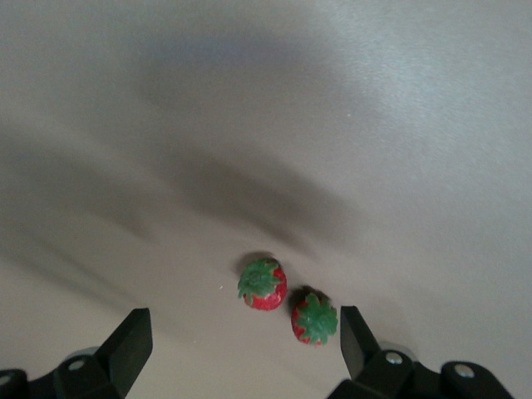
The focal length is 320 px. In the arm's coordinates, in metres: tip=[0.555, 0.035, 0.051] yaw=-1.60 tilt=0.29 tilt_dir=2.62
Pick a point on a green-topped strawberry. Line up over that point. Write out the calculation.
Green-topped strawberry: pixel (263, 278)
Going straight down, the gripper lands at: (260, 266)
Offset right in the picture ~ 0.002 m
Offset up in the picture ~ -0.005 m
Picture right, in the arm's axes = (cos(yaw), sin(yaw)) = (cos(-1.60), sin(-1.60)) = (-0.029, -1.000)
Picture up, in the arm's axes = (-sin(yaw), cos(yaw)) = (1.000, -0.029)
Move = offset right * picture right + offset up * picture up = 0.002 * (-0.029, -1.000) + (-0.005) * (1.000, -0.029) = (-0.005, -0.002) m
Goal = tip + move = (0.555, 0.035) + (-0.005, -0.002) = (0.550, 0.033) m
Distance to move = sqrt((-0.005)**2 + (-0.002)**2) = 0.005 m
Lined up before moving (within 0.02 m)? 0.005 < 0.02, so yes
